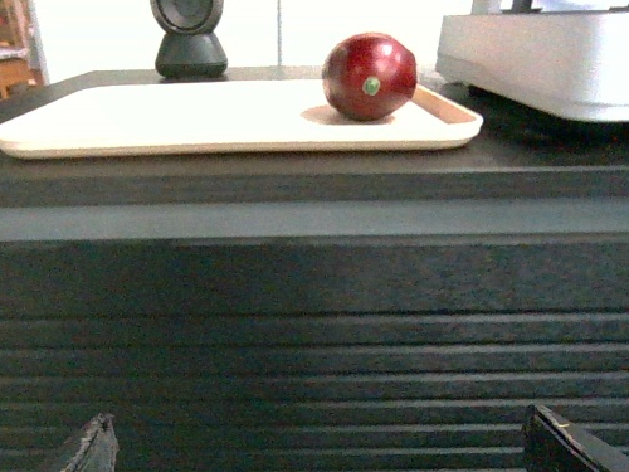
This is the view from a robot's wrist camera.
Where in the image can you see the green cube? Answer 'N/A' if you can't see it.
N/A

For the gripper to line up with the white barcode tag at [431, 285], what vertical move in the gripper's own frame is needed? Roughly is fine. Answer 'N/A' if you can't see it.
N/A

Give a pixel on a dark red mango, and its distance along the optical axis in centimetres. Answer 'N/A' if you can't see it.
[369, 77], 34cm

